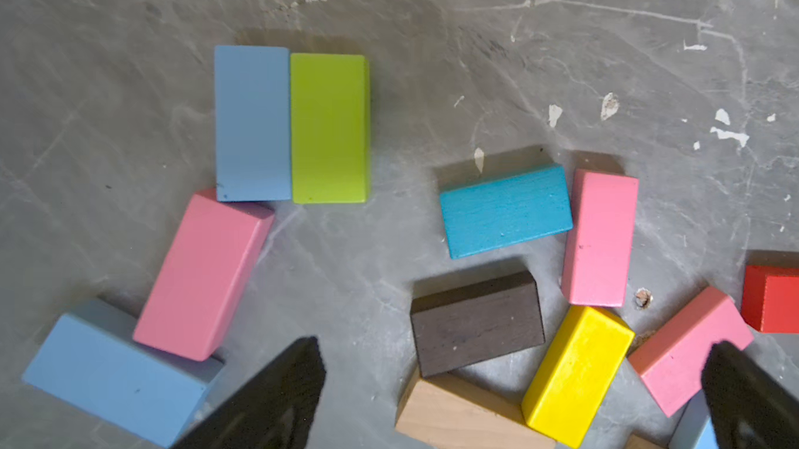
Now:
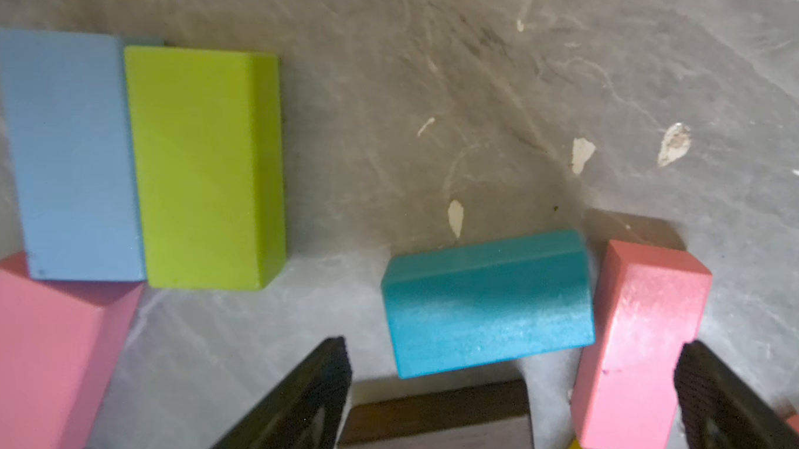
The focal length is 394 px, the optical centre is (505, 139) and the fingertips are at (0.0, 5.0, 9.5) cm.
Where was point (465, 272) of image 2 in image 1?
[488, 183]
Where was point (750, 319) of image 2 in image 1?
[670, 219]
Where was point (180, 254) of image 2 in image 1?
[316, 179]
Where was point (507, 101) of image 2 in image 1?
[508, 84]
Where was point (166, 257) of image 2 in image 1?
[306, 182]
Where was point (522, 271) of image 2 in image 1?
[524, 181]
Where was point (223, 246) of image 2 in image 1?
[344, 172]
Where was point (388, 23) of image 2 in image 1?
[435, 40]
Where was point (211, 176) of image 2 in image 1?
[338, 128]
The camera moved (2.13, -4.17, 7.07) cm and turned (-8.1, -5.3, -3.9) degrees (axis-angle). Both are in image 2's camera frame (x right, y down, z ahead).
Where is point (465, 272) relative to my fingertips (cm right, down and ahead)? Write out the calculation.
Same point in image 1: (488, 183)
Lens distortion: small
With the camera's turn undone = (488, 183) rotated by (8.1, 5.3, 3.9) degrees = (523, 127)
Shift in y = 127 - 272 = -145 px
Pixels from centre = 127 - 139 = -12 px
Depth = (focal length * move down - pixels from centre * move ahead) / shift = (394 * (-4.17) - (-12) * 7.07) / (-145) = (-1642.98 - (-84.84)) / (-145) = -1558.14 / (-145) = 10.7 cm
Right of the camera: about -1.1 cm
Down from the camera: about 3.4 cm
Offset = (right, down, depth) - fingertips = (-1.1, 3.4, 10.7) - (0.0, 5.0, 9.5) = (-1.1, -1.6, 1.2) cm
Between the fingers? no
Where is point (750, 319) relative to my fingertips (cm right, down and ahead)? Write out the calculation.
Same point in image 1: (670, 219)
Lens distortion: small
With the camera's turn undone = (670, 219) rotated by (8.1, 5.3, 3.9) degrees = (707, 177)
Shift in y = 177 - 319 = -142 px
Pixels from centre = 177 - 139 = 38 px
Depth = (focal length * move down - pixels from centre * move ahead) / shift = (394 * (-4.17) - 38 * 7.07) / (-142) = (-1642.98 - 268.66) / (-142) = -1911.64 / (-142) = 13.5 cm
Right of the camera: about 8.4 cm
Down from the camera: about 5.8 cm
Offset = (right, down, depth) - fingertips = (8.4, 5.8, 13.5) - (0.0, 5.0, 9.5) = (8.4, 0.8, 4.0) cm
Between the fingers? no
